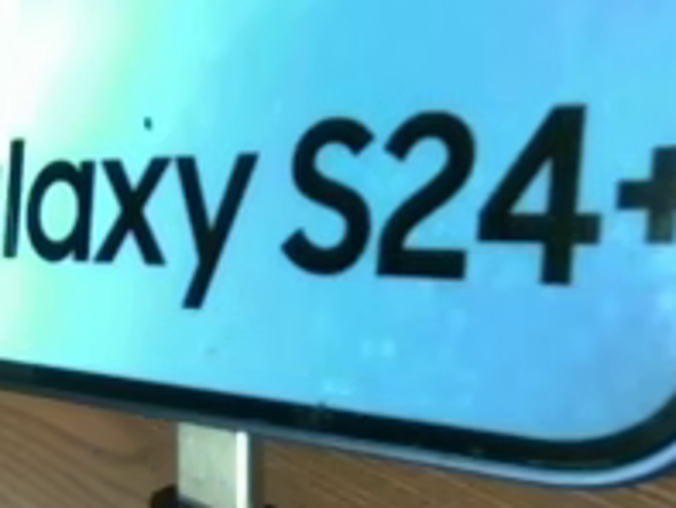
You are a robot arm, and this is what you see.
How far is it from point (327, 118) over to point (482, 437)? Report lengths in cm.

2.1cm.

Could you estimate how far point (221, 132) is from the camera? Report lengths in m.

0.071m.

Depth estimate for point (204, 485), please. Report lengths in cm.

8.3cm.

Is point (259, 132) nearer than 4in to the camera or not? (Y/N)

Y.

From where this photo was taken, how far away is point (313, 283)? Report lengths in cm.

6.6cm.

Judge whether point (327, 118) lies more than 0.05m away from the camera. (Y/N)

Y.

